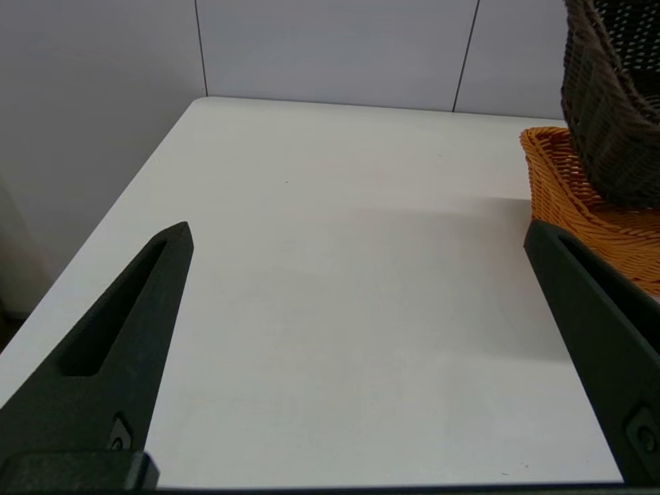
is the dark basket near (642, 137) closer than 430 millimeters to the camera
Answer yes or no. Yes
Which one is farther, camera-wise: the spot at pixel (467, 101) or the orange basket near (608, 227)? spot at pixel (467, 101)
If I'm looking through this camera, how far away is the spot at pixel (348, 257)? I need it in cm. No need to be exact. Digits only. 43
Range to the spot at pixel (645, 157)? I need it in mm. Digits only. 331
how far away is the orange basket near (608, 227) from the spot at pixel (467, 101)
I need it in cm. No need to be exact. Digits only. 45
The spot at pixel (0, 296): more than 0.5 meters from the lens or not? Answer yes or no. Yes
